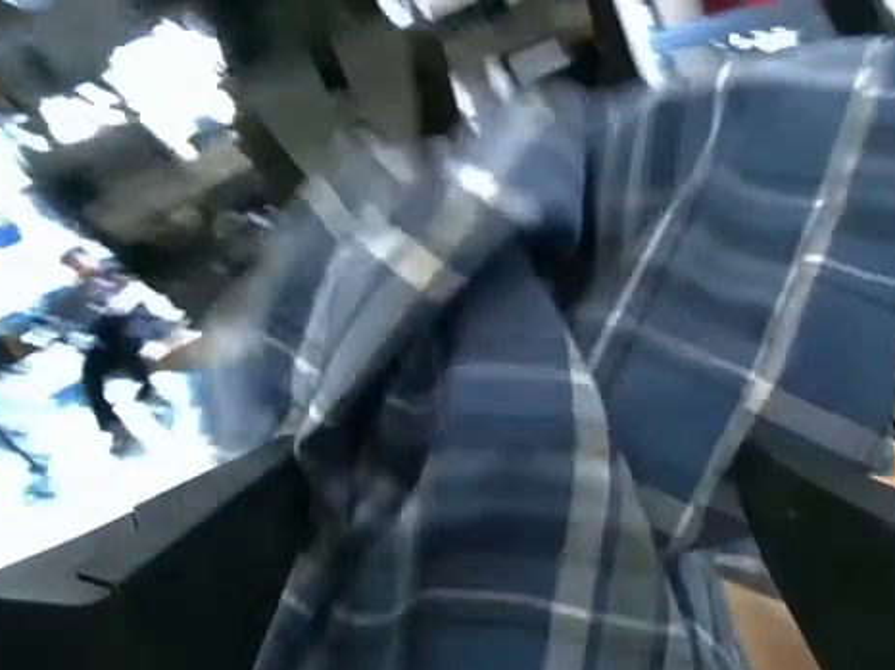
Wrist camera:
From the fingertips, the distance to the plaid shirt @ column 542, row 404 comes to 17 millimetres.
